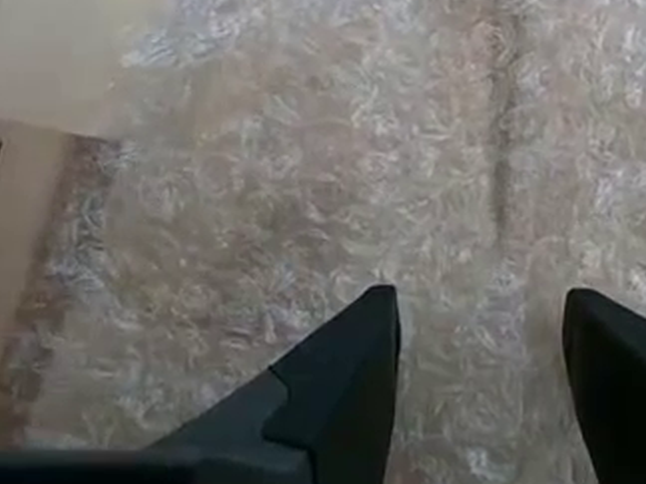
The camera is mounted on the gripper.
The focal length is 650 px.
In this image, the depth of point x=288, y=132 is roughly 12.8 cm.
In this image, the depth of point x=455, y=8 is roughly 13.6 cm.
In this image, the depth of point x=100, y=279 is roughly 12.1 cm.
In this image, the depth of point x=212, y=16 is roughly 13.7 cm.
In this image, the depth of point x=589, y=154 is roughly 12.3 cm.
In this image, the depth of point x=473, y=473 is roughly 10.7 cm.
